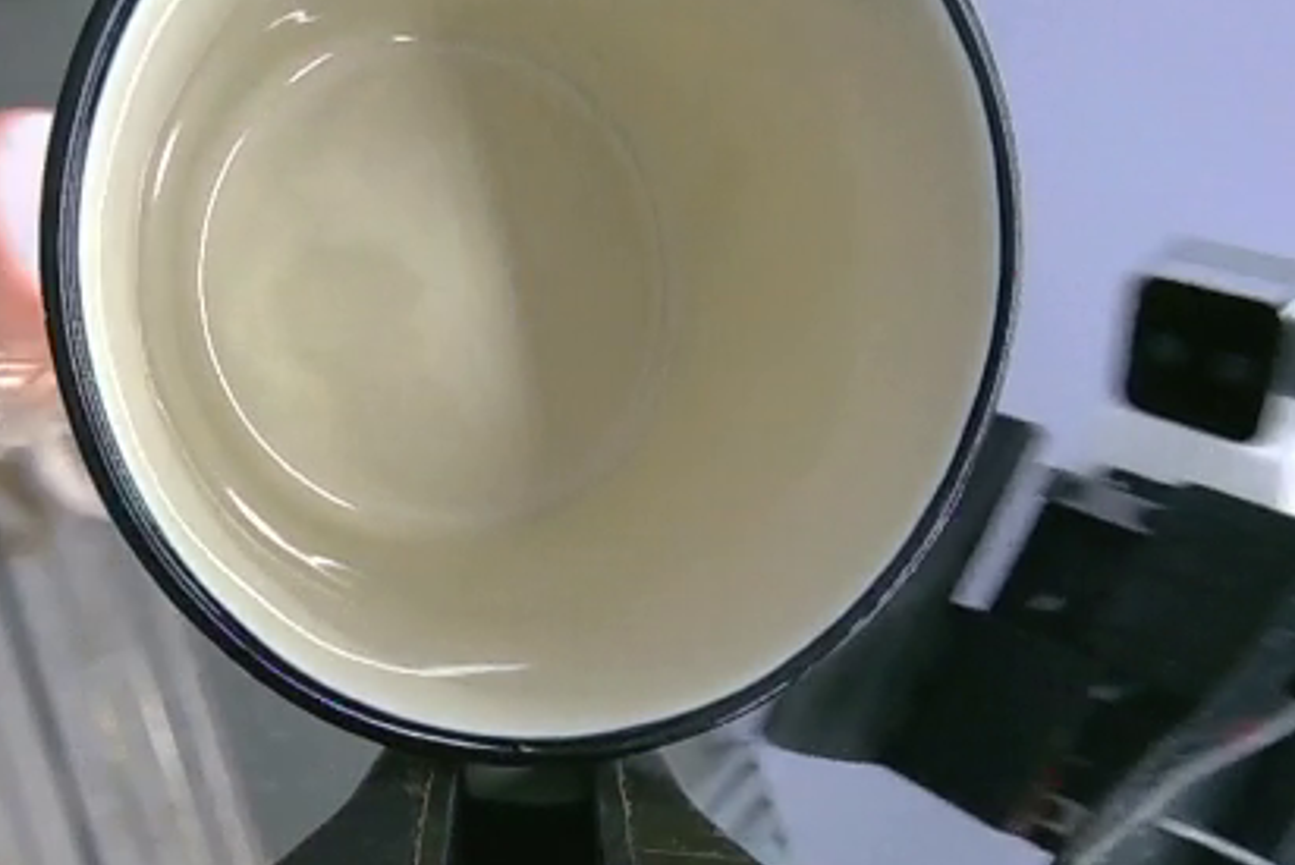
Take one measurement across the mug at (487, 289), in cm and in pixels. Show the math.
Real span ≈ 8.7 cm
Opposite edges: (45, 289), (1013, 289)
Span in the image = 1013 - 45 = 968 px
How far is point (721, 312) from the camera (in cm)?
14.1
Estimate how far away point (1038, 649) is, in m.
0.317
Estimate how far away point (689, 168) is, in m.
0.137
